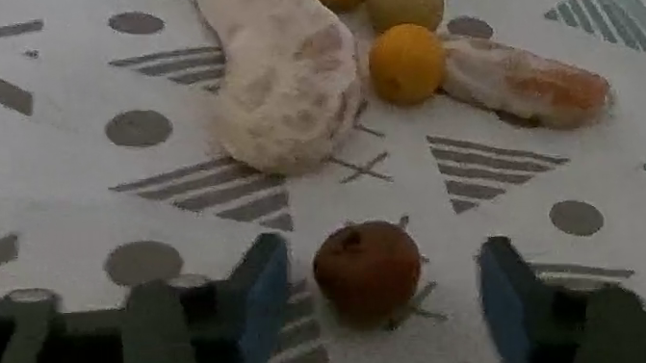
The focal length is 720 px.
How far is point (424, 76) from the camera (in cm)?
22.5
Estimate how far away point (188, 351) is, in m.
0.08
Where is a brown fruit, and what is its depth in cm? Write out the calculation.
Location: (371, 264)
Endpoints: (328, 300), (411, 239)
Size in pixels = √((411 − 328)² + (300 − 239)²) = 103 px
Physical size ≈ 2.4 cm
Depth = focal length × physical size / size in pixels = 720 × 2.4 / 103 = 16.8 cm
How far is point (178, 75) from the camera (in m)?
0.21
